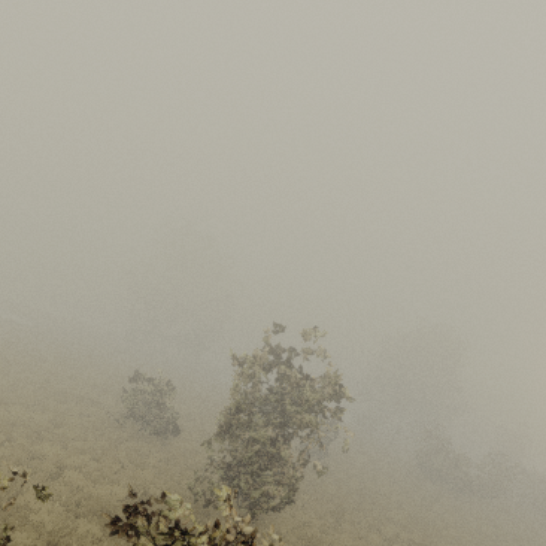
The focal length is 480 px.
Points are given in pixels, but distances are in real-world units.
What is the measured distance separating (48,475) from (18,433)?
3.65m

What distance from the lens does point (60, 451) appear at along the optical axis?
50.6ft

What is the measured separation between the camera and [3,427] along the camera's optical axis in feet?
51.7

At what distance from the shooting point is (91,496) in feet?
43.8

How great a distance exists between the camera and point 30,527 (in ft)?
34.3

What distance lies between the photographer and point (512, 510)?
34.9 m

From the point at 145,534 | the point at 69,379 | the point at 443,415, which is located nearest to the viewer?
the point at 145,534

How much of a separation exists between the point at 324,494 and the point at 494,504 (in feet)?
69.9

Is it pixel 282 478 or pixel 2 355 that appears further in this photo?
pixel 2 355

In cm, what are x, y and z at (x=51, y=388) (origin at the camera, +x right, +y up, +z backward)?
(-1119, -603, -2370)

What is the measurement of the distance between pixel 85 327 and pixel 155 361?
18.4 metres

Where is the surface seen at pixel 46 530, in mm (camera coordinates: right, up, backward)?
(-5301, -6105, -10641)

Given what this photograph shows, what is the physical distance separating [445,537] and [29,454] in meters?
18.6

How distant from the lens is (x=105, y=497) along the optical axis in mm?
13450

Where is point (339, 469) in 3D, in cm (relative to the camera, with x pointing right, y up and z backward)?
(424, -1270, -2919)

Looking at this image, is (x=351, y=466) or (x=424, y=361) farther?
(x=424, y=361)

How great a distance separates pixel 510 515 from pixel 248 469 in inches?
1127

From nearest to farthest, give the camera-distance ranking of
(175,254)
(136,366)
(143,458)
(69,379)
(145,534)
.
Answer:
(145,534) < (143,458) < (69,379) < (136,366) < (175,254)

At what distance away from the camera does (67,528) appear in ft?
35.6

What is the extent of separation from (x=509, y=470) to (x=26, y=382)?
1367 inches

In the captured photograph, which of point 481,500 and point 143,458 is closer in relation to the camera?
point 143,458
